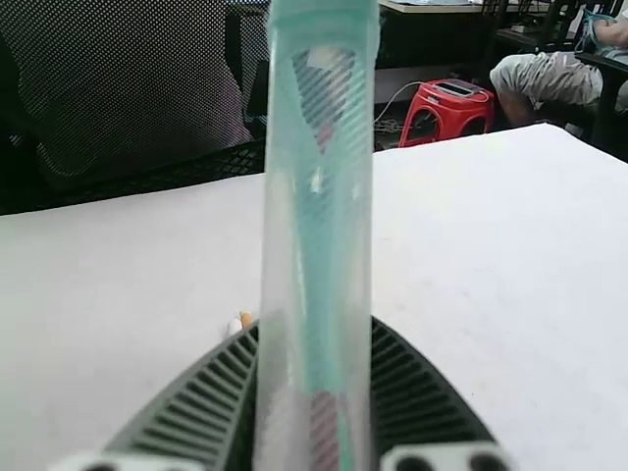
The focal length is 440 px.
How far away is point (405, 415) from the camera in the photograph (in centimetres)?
12.0

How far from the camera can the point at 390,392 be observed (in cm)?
12.9

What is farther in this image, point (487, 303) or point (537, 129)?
point (537, 129)

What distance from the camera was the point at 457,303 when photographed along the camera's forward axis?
1.267 feet

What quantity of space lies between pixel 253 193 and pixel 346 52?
38.3cm

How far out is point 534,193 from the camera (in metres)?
0.55

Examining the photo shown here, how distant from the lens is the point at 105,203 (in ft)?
1.57

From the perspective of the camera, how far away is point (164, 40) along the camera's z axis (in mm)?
529

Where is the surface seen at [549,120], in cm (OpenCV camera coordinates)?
(82.2, -40.2, 155.7)

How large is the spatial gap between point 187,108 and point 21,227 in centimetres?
27.0

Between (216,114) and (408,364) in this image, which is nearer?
(408,364)

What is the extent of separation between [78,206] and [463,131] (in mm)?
1557

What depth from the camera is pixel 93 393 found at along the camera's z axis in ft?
0.97

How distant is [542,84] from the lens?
149.9 centimetres

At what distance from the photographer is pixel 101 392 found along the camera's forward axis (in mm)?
296

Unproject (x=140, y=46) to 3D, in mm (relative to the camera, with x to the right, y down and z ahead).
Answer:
(-205, -222, 523)

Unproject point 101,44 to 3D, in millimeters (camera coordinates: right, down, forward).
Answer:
(-242, -216, 505)

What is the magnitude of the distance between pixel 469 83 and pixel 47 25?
1.66 metres

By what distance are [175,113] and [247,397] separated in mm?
556

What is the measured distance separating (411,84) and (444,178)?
5.511ft

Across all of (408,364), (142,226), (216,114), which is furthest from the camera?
(216,114)

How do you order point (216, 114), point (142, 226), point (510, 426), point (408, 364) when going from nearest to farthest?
point (408, 364), point (510, 426), point (142, 226), point (216, 114)
